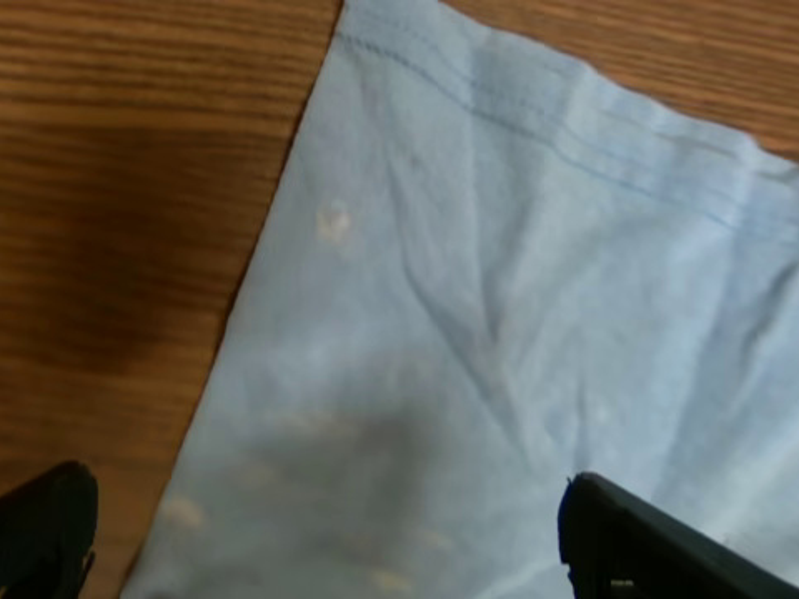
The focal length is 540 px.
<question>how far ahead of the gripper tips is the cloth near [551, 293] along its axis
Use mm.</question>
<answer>65 mm</answer>
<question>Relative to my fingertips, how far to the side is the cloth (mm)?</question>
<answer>62 mm right</answer>
